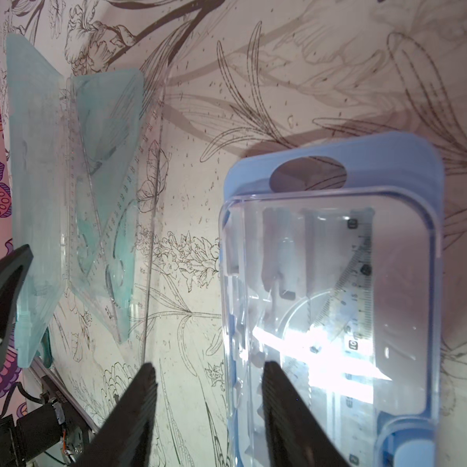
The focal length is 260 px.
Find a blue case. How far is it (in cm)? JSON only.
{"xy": [330, 258], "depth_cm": 12.4}
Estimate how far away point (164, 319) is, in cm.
24.3
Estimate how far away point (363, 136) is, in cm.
11.2
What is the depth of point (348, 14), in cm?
12.2
